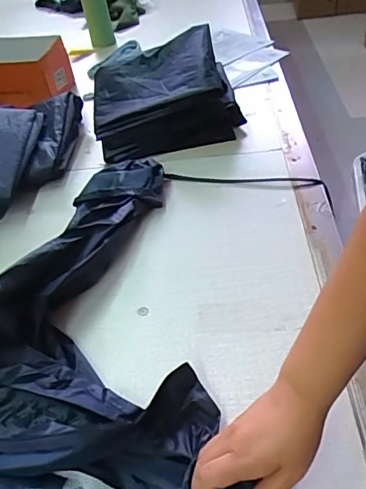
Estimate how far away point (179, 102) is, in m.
0.845
